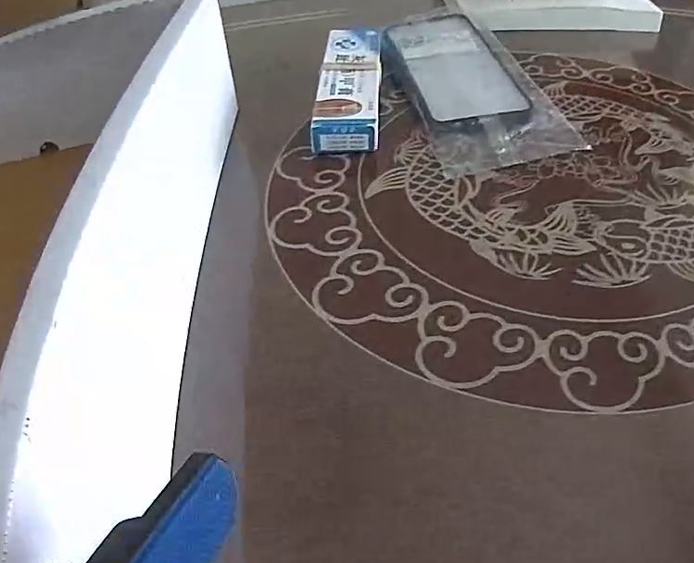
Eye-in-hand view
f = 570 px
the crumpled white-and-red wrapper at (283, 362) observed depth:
crumpled white-and-red wrapper not found
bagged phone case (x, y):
(473, 91)
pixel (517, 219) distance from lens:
11.9 inches
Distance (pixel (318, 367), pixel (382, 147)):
6.6 inches
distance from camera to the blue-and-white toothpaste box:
14.3 inches
